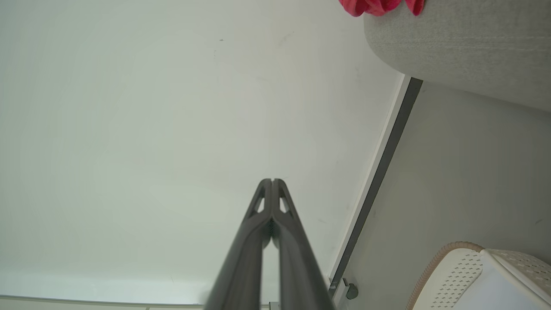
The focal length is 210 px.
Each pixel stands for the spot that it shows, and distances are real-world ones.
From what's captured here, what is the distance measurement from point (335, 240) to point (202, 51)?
874 mm

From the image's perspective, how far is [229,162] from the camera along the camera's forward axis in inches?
27.93

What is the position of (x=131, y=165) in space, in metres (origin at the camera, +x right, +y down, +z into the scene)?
(-0.475, -0.018, 0.693)

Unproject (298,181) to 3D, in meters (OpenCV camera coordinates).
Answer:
(0.091, 0.036, 0.763)

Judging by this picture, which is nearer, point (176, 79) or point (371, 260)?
point (176, 79)

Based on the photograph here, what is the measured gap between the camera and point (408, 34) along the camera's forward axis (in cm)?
23.5

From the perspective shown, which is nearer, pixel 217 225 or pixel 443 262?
pixel 443 262

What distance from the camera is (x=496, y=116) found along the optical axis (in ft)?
1.332

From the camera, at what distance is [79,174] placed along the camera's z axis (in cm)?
69.5

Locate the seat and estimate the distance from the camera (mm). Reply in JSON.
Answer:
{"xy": [464, 47], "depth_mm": 175}

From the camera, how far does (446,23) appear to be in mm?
180

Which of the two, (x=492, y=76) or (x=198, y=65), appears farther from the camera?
(x=198, y=65)

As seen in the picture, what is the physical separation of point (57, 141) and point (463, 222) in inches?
45.80

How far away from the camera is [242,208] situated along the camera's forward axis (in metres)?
0.805

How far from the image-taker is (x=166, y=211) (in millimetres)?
798

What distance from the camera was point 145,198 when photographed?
0.764 metres

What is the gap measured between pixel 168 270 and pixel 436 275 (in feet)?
3.382

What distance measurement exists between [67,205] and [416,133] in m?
1.246

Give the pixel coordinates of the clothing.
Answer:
[379, 6]
